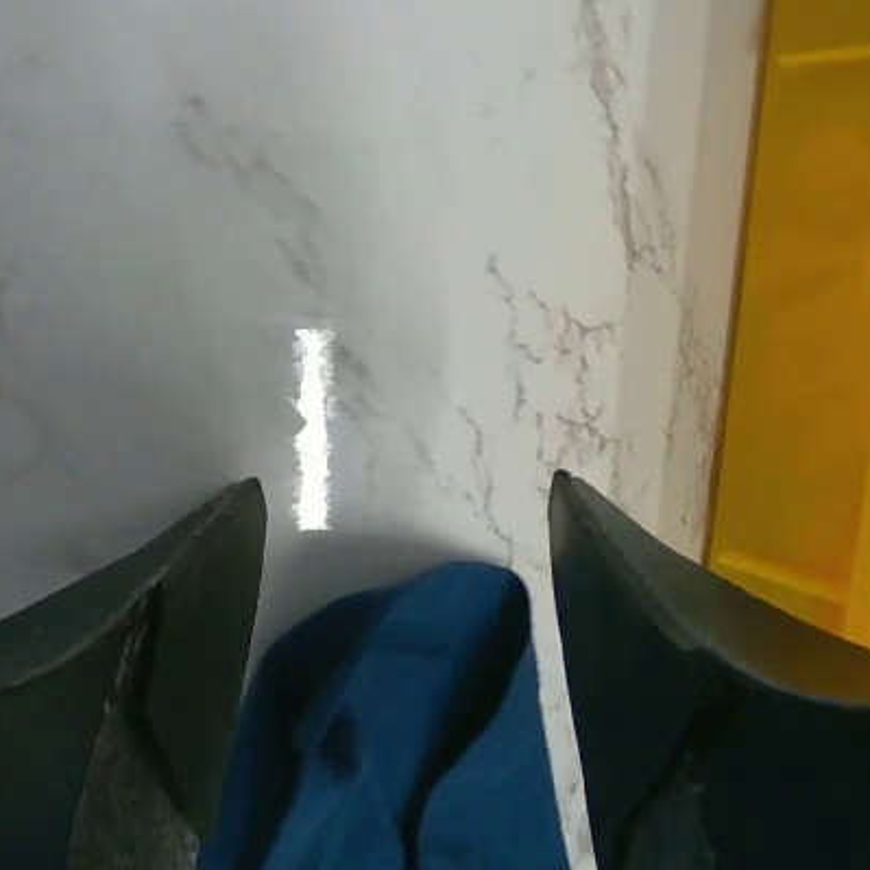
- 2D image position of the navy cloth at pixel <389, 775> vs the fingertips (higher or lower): lower
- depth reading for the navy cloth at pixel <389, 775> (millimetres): 183
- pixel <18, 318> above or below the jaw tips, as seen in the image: above
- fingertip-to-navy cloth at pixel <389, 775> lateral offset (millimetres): left by 3
